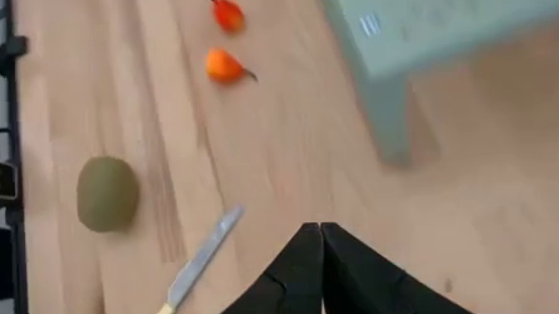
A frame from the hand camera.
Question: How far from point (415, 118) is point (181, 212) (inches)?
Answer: 8.8 in.

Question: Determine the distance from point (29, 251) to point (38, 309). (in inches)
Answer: 2.5 in.

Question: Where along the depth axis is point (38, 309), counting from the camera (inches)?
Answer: 15.6 in.

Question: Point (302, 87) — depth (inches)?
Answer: 14.9 in.

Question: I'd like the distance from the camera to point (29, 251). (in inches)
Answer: 16.6 in.

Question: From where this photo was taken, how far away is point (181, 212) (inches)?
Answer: 14.9 in.

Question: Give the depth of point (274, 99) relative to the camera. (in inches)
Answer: 15.1 in.

